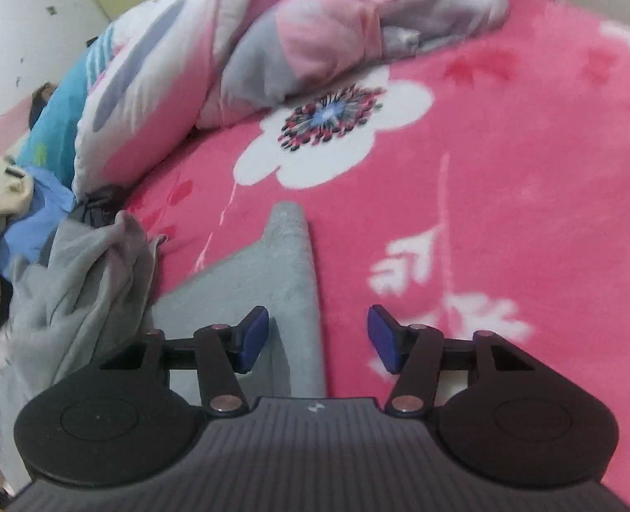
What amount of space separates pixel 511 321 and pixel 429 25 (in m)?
0.38

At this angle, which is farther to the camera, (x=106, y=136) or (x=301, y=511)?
(x=106, y=136)

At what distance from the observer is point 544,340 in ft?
0.34

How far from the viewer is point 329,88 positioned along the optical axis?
0.34 m

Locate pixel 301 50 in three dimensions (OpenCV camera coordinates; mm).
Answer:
(-17, -243, 308)

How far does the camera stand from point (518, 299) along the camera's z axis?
0.12 m

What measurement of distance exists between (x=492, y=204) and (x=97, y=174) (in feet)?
1.81

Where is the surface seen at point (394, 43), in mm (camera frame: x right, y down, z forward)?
(97, -260, 305)

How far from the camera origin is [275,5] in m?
0.33

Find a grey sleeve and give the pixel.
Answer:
(278, 267)

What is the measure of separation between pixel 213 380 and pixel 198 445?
2.2cm

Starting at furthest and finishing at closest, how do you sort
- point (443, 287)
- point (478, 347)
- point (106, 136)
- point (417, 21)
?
point (106, 136) → point (417, 21) → point (443, 287) → point (478, 347)

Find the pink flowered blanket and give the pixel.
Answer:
(496, 186)

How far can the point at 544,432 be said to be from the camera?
4.2cm

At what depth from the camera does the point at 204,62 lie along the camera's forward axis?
0.35 meters

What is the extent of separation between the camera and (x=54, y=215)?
479 millimetres

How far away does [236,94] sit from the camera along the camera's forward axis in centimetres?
37.8

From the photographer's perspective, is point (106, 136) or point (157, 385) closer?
point (157, 385)

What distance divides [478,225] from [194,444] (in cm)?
16.5
